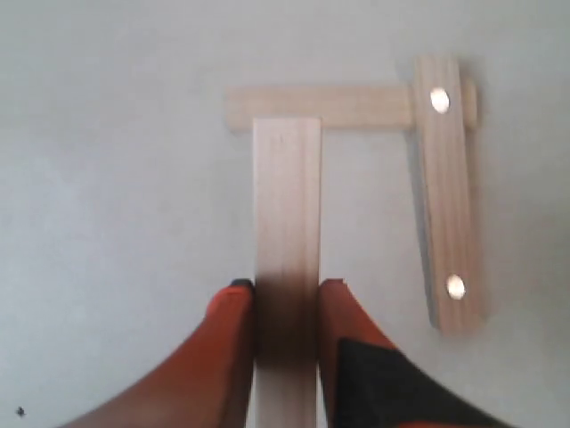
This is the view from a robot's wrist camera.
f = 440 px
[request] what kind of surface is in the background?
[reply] It's a plain, pale grey surface with hardly any markings.
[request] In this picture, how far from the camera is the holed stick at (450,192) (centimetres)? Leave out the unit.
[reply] 18.1
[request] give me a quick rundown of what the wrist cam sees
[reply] The gripper's reddish and black fingers come in from the bottom, on either side of a flat stick that points up the frame. Past it, two more sticks form a corner, the upright one overlapping the crosswise one and showing two bright round spots. The backdrop is plain pale grey and the view is a bit blurry.
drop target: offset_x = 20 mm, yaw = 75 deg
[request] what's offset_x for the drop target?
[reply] The drop target's offset_x is 20 mm.
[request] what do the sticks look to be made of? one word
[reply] Wood
